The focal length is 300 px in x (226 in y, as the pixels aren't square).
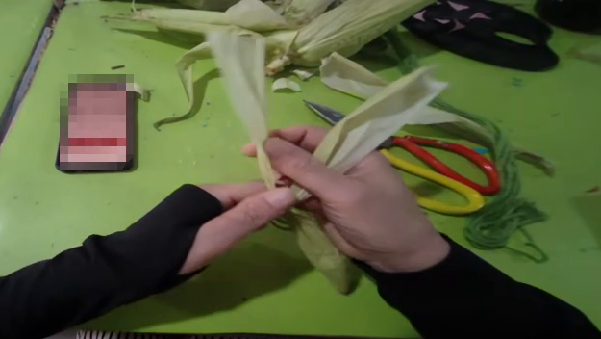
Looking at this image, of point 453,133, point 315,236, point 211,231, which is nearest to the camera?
point 211,231

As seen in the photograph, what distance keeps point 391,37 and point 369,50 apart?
0.090 ft

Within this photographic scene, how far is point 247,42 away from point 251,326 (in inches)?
9.95

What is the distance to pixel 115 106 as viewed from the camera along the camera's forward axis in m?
0.297

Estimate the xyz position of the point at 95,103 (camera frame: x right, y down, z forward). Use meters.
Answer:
(-0.216, -0.102, 0.289)

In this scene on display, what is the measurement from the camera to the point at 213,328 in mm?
217

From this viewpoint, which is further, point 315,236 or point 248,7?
point 248,7

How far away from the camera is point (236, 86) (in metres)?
0.161

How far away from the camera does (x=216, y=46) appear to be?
0.484ft

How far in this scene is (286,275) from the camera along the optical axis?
0.884 ft

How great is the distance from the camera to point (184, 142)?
1.030ft

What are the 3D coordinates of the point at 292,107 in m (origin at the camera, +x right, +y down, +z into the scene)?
(-0.012, -0.098, 0.398)

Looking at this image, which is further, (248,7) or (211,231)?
(248,7)

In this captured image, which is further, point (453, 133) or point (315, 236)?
point (453, 133)

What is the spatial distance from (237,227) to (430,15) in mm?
546

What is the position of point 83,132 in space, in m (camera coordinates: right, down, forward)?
(-0.225, -0.057, 0.277)

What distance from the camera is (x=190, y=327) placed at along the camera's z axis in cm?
21.0

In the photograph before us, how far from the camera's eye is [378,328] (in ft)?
0.866

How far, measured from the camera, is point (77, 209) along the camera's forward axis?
227 millimetres

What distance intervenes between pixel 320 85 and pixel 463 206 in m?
0.221

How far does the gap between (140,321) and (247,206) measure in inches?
5.97

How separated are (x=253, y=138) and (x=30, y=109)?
30.4 centimetres

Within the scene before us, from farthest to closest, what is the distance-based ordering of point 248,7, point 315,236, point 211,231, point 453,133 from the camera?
point 453,133
point 248,7
point 315,236
point 211,231
